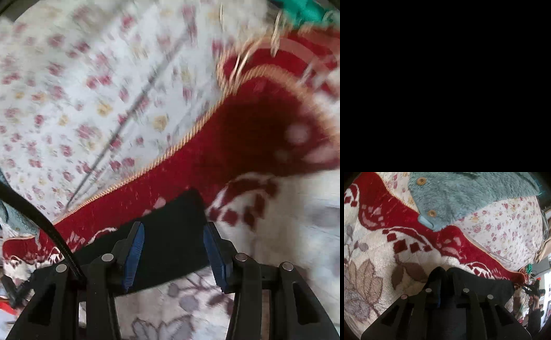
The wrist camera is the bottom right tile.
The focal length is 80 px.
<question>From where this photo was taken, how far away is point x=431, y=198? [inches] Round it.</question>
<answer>7</answer>
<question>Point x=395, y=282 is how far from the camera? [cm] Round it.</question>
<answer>11</answer>
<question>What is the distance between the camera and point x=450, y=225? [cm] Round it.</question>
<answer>25</answer>
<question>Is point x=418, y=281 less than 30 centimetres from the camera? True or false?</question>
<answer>True.</answer>
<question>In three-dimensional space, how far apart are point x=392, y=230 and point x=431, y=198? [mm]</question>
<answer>137</answer>
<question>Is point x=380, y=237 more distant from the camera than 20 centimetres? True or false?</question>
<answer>False.</answer>
